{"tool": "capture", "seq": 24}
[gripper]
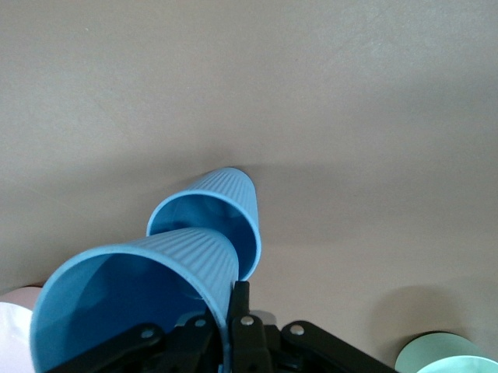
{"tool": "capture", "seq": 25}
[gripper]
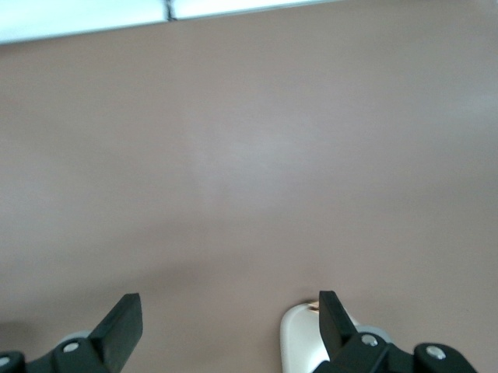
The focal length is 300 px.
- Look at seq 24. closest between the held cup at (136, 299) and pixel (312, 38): held cup at (136, 299)
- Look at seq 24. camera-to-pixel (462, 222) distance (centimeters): 30.8
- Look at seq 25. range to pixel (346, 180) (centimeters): 62.9
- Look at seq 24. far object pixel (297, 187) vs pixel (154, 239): pixel (297, 187)
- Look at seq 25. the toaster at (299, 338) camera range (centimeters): 55.6
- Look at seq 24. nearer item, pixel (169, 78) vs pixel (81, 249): pixel (169, 78)
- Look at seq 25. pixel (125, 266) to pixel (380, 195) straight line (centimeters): 53.9
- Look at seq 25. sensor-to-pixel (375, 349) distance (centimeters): 9.9
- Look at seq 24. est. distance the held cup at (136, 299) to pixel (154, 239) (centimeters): 5.3
